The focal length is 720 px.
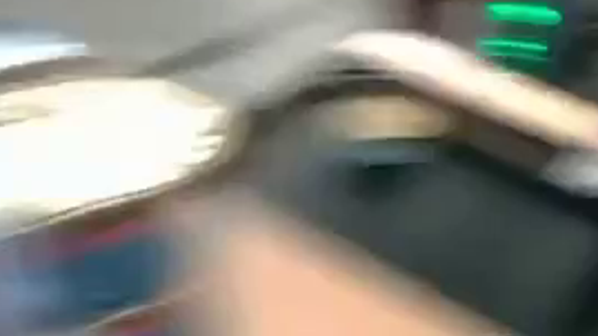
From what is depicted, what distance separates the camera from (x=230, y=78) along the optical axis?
263.0 centimetres

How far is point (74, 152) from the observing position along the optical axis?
0.767ft

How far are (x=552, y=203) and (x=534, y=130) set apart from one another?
11.3 centimetres

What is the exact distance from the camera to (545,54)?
1.91 meters

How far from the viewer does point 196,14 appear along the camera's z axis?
3098 millimetres

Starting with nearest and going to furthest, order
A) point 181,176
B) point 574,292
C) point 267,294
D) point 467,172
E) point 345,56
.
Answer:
point 181,176, point 267,294, point 574,292, point 467,172, point 345,56

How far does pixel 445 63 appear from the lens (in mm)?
866

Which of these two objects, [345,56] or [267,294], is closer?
[267,294]

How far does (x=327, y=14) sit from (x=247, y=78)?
67.3cm

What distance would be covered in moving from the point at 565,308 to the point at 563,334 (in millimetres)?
32

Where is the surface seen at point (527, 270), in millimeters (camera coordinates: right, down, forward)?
(193, 85, 582)

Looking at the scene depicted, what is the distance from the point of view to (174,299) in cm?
24.0

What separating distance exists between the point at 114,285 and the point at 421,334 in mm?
153

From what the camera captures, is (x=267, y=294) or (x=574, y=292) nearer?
(x=267, y=294)

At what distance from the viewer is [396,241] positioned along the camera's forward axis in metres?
0.61

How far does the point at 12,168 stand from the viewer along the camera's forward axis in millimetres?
228

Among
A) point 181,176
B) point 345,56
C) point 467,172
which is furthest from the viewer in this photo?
point 345,56

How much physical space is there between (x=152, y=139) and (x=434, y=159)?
50.9 centimetres

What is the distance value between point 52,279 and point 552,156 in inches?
23.08

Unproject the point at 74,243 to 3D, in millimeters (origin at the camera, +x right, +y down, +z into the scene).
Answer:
(-61, 22, 214)

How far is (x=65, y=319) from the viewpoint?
22.6cm

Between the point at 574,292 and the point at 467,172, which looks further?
the point at 467,172

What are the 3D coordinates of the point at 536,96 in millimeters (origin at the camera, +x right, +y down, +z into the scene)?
(272, -83, 806)
